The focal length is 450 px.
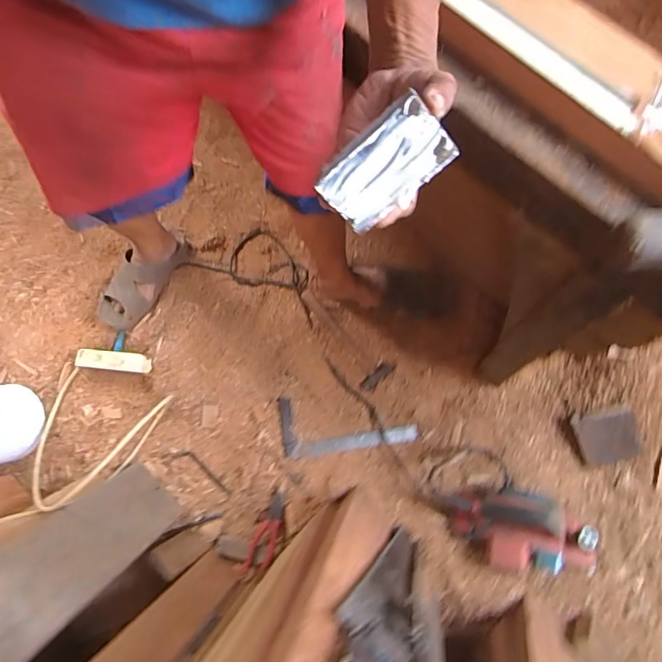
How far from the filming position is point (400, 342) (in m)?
1.050

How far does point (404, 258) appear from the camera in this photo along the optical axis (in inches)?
41.83

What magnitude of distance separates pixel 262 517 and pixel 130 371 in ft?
1.417

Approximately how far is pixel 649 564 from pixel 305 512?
2.212 ft

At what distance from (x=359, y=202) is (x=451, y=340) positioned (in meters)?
0.719

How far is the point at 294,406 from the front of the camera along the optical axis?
3.300 feet

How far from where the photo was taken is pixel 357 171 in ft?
1.166

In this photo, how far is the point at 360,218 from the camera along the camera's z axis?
1.242ft

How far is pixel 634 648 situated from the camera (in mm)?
838

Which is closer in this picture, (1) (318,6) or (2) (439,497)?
(1) (318,6)

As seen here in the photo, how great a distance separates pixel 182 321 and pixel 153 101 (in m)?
0.589

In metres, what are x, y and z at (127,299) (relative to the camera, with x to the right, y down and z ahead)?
(-0.464, -0.071, 1.018)

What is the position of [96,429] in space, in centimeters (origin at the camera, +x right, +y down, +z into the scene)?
(-51.6, 21.6, 98.4)

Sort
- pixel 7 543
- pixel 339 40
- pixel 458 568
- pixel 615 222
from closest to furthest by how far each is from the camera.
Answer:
1. pixel 615 222
2. pixel 339 40
3. pixel 7 543
4. pixel 458 568

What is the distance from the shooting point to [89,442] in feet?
3.217

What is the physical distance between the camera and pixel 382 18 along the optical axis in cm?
39.7

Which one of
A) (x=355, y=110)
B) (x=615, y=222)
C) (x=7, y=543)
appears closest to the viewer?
(x=355, y=110)

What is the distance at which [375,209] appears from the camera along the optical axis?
0.374m

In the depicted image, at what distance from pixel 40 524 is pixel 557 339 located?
35.42 inches

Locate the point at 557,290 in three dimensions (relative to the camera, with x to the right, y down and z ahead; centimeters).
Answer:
(32.9, -5.9, 65.1)

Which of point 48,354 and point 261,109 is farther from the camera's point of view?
point 48,354

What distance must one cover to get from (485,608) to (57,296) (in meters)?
1.155

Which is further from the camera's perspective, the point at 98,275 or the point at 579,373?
the point at 98,275
